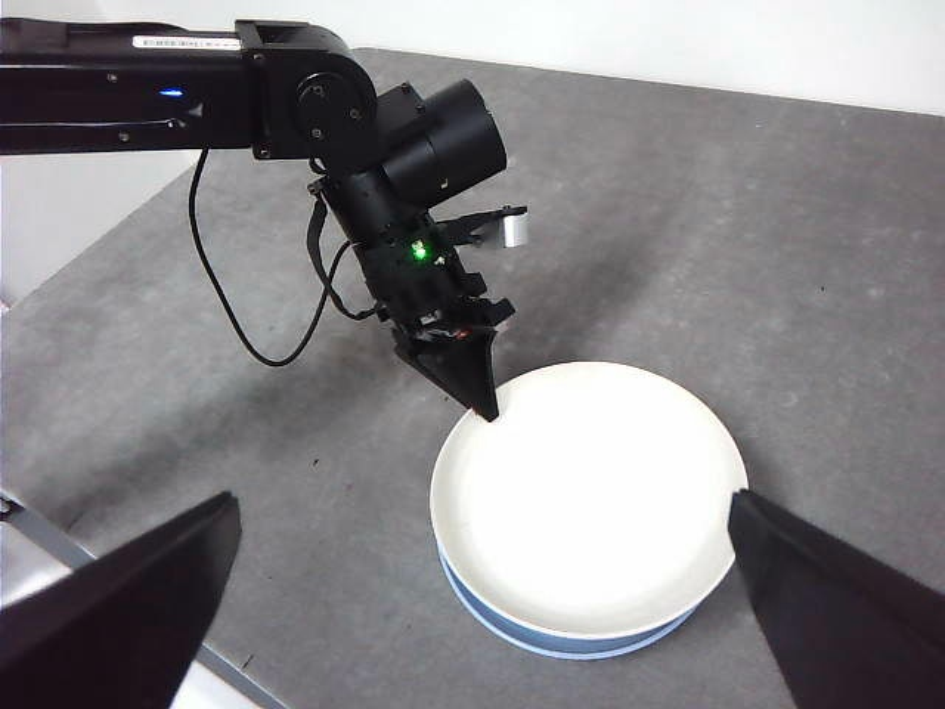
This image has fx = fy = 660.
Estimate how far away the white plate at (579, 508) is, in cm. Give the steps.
Actual size ≈ 18.9 cm
Edges: (561, 636), (610, 364)
Size in pixels = √((610 − 561)² + (636 − 364)²) = 276 px
Depth = focal length × actual size ÷ size in pixels = 660 × 18.9 ÷ 276 = 45.2 cm
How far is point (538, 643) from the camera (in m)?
0.41
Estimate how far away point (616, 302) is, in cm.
61.2
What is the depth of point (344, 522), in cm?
51.4
